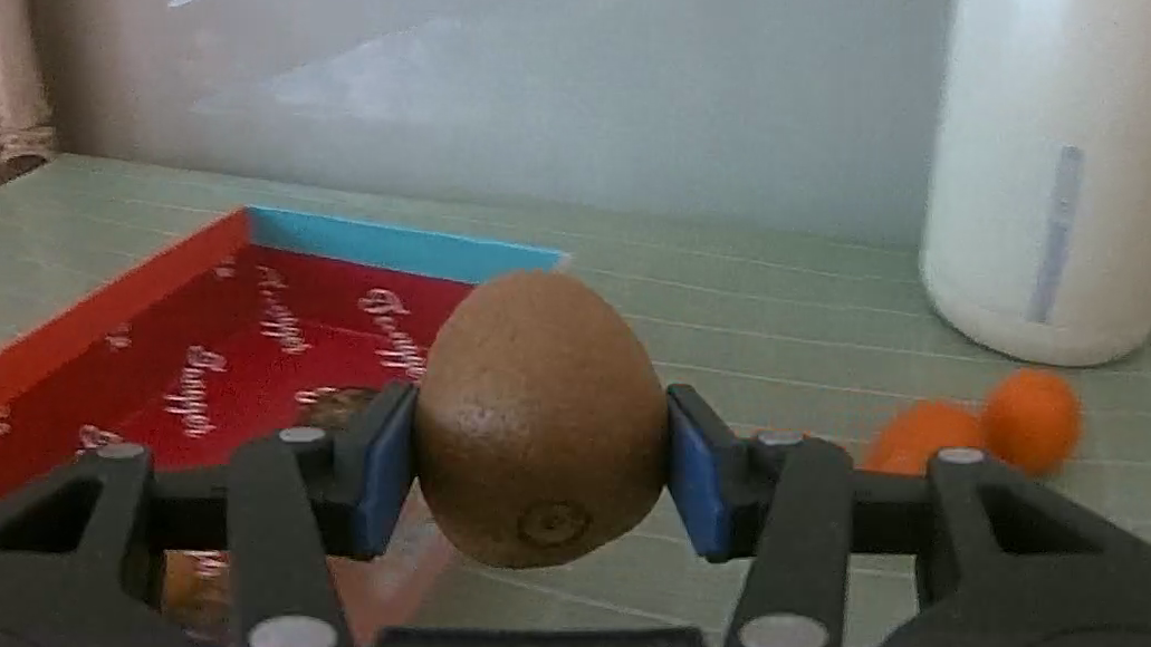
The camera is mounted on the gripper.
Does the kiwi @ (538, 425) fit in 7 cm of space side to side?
Yes
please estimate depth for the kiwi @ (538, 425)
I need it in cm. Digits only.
11.3
